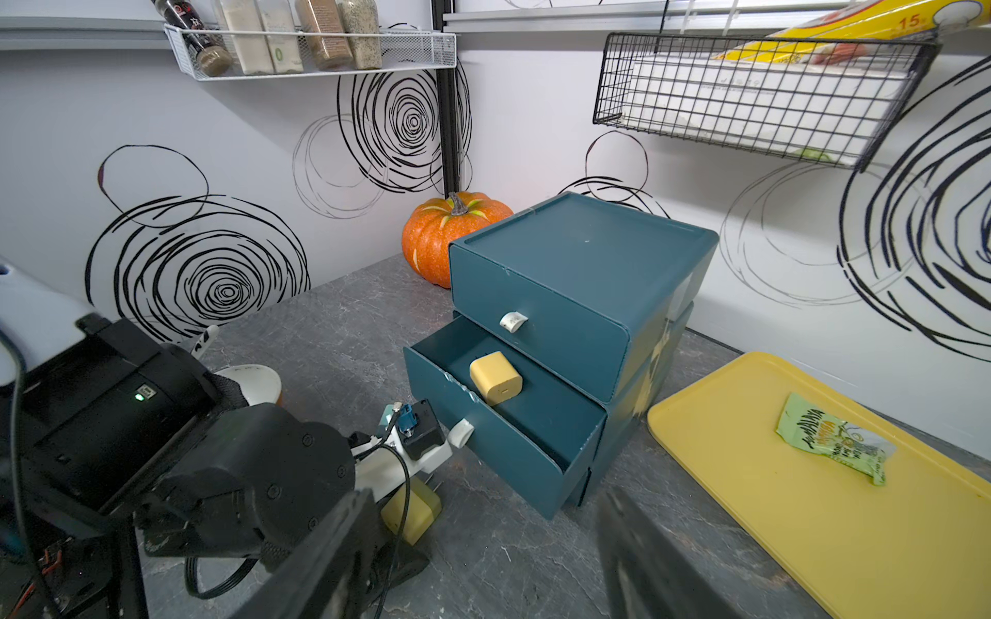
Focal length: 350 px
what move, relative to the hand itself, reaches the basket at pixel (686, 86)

205 mm to the right, 120 mm up, 354 mm forward

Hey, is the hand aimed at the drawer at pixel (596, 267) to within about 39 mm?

no

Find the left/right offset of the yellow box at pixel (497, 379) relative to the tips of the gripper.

9 mm to the right

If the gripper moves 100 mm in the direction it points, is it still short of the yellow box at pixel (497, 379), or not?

yes

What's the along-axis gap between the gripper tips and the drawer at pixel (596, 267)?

220 mm

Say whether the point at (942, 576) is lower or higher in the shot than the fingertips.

lower

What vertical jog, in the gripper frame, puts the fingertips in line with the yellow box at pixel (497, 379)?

119 mm down

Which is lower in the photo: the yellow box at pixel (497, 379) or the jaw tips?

the jaw tips

